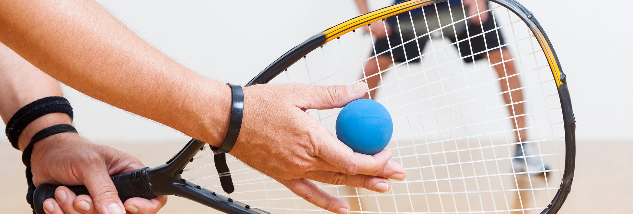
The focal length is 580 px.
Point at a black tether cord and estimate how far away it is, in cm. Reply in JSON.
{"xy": [229, 137], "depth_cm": 55.2}
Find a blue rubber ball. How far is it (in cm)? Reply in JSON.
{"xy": [364, 126], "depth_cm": 59.3}
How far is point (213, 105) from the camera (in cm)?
54.6
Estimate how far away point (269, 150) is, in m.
0.562
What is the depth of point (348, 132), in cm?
59.9
